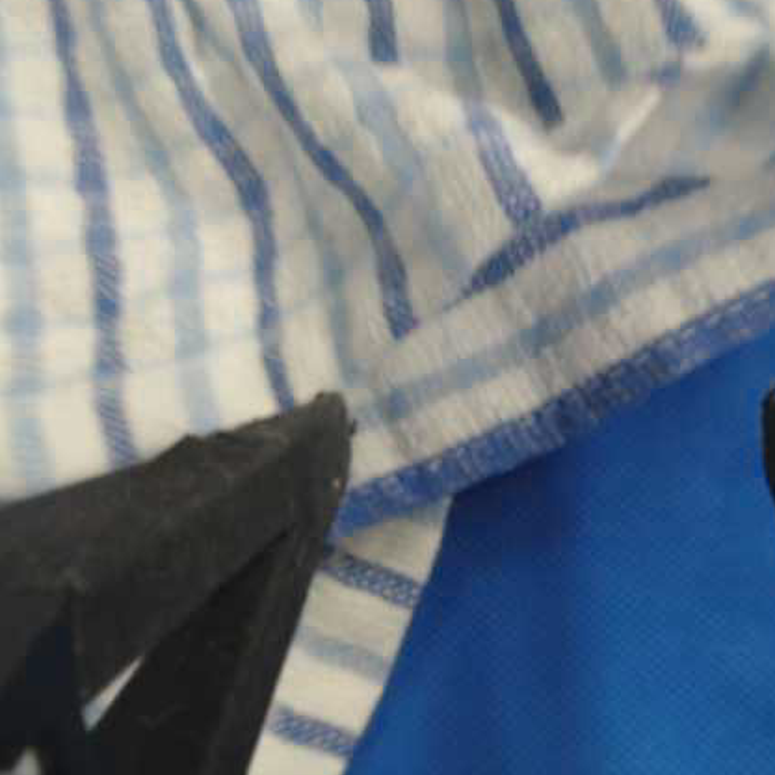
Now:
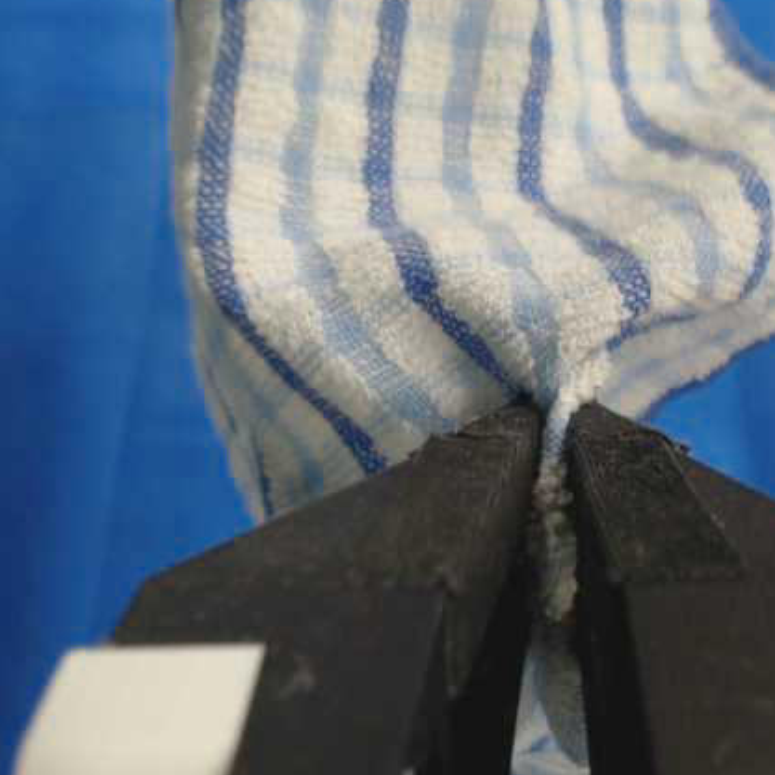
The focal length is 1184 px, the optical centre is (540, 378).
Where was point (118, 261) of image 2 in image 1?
out of view
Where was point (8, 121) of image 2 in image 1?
out of view
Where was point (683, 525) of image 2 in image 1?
on the gripper
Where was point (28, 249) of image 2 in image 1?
out of view
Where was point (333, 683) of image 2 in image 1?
on the gripper
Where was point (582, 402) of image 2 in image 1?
moved
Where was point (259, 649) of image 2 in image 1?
on the gripper
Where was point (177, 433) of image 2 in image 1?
out of view
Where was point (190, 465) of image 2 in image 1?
out of view
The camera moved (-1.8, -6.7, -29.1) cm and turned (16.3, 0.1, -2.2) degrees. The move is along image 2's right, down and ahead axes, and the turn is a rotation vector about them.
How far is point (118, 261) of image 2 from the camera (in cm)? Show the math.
Match in image 1: out of view, so can't triangulate
Depth by eye ≈ 57.4 cm
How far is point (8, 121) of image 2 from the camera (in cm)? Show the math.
Match in image 1: out of view, so can't triangulate
Depth by eye ≈ 60.6 cm
